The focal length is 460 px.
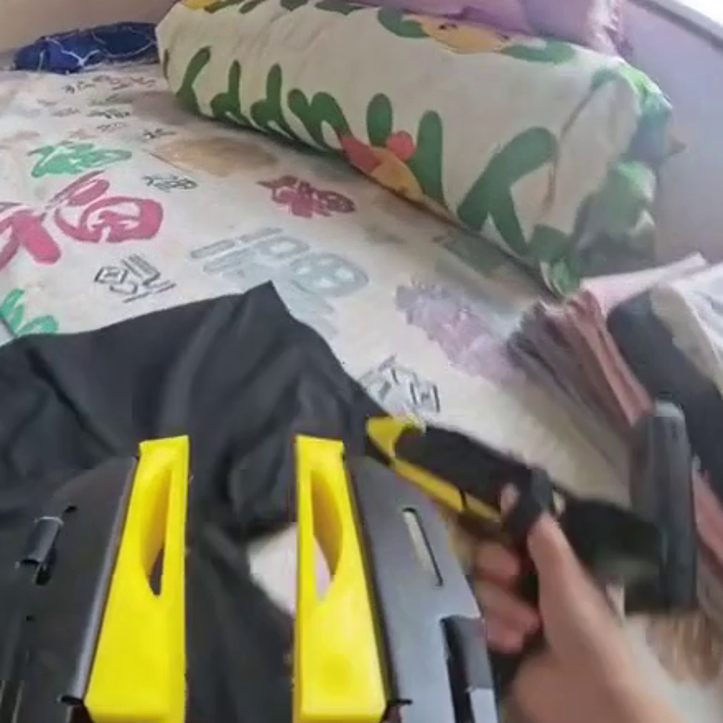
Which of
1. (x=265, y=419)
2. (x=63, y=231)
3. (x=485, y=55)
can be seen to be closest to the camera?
(x=265, y=419)

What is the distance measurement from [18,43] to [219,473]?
2.115 meters

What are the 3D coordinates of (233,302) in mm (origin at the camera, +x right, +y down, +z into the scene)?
(-121, -59, 433)

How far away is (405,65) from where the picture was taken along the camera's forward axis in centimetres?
67.2

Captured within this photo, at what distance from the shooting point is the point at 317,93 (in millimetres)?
763

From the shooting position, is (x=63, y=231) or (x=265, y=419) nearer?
(x=265, y=419)

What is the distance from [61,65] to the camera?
1221mm

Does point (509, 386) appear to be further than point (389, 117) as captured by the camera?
No

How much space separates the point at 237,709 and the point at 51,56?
1.930m

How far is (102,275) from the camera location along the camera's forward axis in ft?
1.377

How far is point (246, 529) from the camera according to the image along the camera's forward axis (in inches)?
10.46

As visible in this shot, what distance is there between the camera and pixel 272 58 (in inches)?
31.38

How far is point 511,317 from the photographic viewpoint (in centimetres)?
59.5

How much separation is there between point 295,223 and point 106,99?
0.842 metres

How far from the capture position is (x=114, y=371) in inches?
12.78

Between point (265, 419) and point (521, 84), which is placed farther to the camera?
point (521, 84)

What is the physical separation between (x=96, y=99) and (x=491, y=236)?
1.039 metres

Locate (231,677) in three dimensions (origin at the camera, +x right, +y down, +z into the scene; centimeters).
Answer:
(-6.2, 16.6, 19.9)

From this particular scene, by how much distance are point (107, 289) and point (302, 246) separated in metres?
0.248

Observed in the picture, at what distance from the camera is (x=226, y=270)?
1.589ft

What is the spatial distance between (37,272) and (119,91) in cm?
101.4

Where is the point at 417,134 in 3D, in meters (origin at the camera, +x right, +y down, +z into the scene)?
(0.098, -0.350, 0.688)

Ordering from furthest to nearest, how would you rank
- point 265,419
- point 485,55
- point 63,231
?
point 485,55 > point 63,231 > point 265,419
